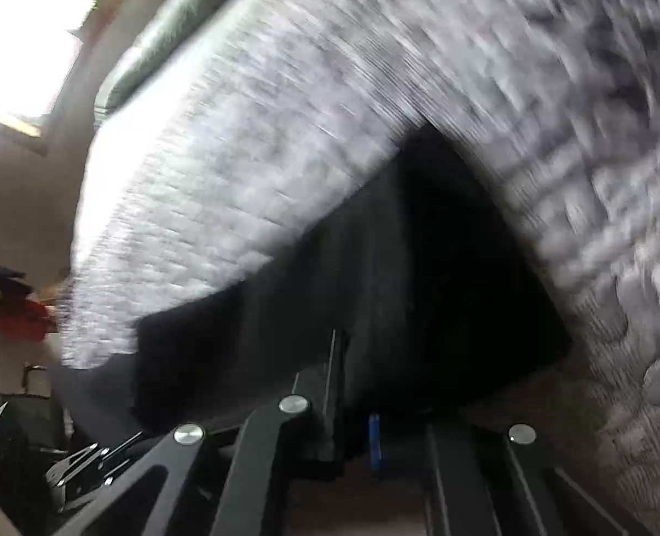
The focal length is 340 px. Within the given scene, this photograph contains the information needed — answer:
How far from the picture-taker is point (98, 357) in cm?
45.4

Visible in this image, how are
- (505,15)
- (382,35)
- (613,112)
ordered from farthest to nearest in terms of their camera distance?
(382,35) → (505,15) → (613,112)

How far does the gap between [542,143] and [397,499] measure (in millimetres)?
182

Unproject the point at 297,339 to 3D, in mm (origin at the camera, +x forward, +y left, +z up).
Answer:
(169, 17, -36)

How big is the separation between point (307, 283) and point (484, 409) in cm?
10.7

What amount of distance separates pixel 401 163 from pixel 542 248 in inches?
3.05

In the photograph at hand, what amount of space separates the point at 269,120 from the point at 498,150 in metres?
0.184

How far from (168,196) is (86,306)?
1.469 feet

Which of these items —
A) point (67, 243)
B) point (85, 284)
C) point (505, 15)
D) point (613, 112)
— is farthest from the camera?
point (67, 243)

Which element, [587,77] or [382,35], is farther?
[382,35]

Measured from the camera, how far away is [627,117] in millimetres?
97

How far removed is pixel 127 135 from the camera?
0.843 meters

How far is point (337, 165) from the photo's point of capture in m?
0.189

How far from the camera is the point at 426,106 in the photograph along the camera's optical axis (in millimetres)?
162

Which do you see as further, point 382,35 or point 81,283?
point 81,283

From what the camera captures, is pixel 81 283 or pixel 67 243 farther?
pixel 67 243

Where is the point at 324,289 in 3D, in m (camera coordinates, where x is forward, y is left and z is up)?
(0.166, 0.003, -0.011)

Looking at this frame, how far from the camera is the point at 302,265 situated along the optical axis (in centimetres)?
18.2

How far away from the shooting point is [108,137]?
1101mm

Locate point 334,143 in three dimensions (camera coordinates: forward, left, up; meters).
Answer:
(0.196, -0.002, 0.076)

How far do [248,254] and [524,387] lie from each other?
182 mm

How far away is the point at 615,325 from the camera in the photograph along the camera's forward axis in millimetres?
95

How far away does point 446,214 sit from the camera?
137 millimetres
